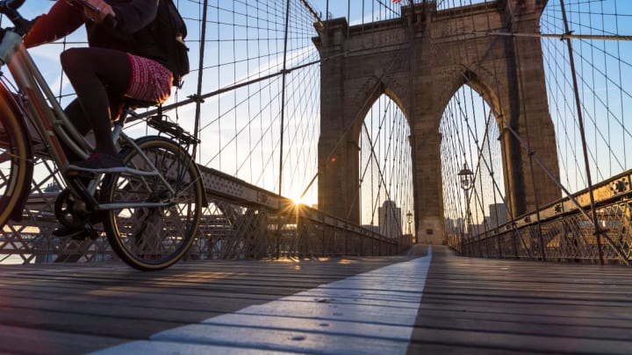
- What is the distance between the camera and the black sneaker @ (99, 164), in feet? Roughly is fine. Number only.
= 6
